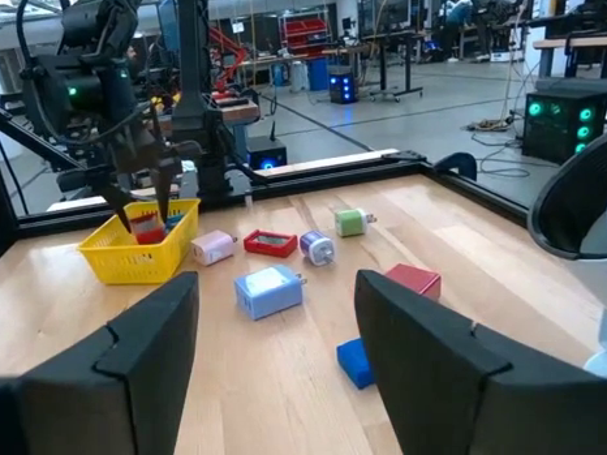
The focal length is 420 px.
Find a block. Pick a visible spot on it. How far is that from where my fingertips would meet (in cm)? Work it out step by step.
Where the fingertips would meet: at (282, 289), depth ≈ 10.9 cm
Block: at (352, 357), depth ≈ 32.2 cm
Forward = object depth − fingertip depth = 32.2 − 10.9 = 21.3 cm
Right of the fingertips ≈ 7.4 cm
Down from the fingertips ≈ 8.9 cm
Total distance = √(forward² + right² + down²) = √(21.3² + 7.4² + 8.9²) = 24.2 cm
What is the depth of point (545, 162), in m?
3.07
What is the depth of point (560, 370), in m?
0.06
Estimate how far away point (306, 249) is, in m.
0.50
